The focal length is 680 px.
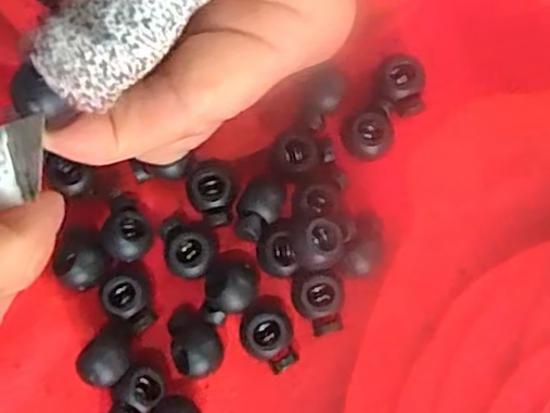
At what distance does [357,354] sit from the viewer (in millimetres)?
206

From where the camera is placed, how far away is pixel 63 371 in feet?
0.65

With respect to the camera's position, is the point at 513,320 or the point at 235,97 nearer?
the point at 235,97

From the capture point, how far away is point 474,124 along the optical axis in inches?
8.70

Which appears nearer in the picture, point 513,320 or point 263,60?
point 263,60

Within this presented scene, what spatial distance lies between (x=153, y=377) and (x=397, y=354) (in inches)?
2.86

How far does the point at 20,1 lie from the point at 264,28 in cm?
10.2

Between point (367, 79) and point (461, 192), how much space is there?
46 millimetres

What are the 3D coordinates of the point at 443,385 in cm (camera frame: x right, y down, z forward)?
(5.0, 5.3, 20.4)

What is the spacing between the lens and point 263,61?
16.4cm

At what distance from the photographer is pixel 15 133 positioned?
0.499 feet

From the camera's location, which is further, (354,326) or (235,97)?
(354,326)

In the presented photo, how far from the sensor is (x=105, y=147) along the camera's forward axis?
0.16 meters

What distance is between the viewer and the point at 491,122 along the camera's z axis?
0.725 feet

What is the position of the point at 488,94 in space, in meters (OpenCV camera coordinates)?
(0.069, -0.036, 0.223)

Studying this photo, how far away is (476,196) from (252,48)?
0.09m

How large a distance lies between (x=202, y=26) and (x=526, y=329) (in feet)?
0.42

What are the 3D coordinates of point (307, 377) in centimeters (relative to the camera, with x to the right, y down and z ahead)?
(1.0, 5.1, 20.6)

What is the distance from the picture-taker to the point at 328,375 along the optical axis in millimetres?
205

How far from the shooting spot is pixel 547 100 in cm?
22.3

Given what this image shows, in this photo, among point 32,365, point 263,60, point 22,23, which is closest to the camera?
point 263,60

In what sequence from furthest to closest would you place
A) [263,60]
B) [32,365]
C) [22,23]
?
[22,23], [32,365], [263,60]

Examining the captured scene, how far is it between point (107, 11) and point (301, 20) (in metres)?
0.04
